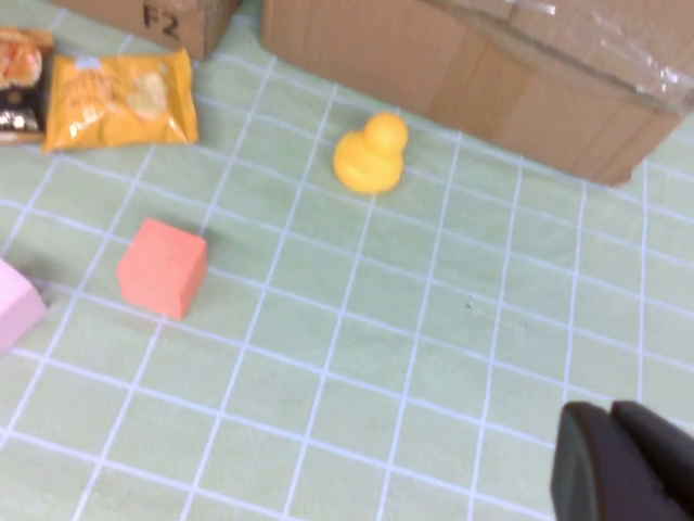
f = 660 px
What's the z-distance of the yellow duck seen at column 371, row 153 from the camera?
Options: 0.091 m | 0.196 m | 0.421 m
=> 0.421 m
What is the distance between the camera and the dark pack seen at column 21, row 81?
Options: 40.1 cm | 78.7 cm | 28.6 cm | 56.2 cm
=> 40.1 cm
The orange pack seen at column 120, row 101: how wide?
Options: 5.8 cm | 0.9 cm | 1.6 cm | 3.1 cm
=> 5.8 cm
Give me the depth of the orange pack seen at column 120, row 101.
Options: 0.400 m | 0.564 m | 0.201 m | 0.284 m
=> 0.400 m
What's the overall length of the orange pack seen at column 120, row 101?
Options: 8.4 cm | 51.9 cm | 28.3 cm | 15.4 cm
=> 8.4 cm
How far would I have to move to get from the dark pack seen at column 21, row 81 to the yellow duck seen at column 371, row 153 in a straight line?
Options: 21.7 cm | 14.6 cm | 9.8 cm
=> 21.7 cm
